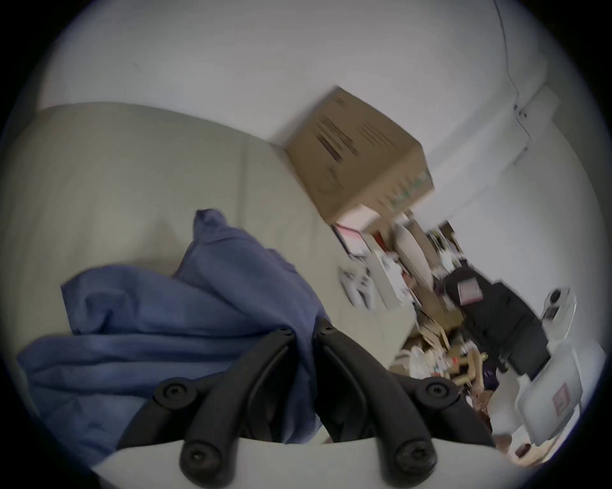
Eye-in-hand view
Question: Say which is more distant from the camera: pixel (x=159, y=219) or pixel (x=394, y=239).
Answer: pixel (x=394, y=239)

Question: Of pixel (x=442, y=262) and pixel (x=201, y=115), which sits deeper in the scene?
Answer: pixel (x=442, y=262)

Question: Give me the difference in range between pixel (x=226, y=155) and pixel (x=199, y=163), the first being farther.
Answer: 11.1 centimetres

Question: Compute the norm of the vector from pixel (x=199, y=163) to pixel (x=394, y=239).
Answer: 114.9 centimetres

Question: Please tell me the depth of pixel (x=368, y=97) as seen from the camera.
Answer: 81.9 centimetres

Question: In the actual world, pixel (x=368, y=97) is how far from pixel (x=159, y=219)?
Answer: 120.9 centimetres

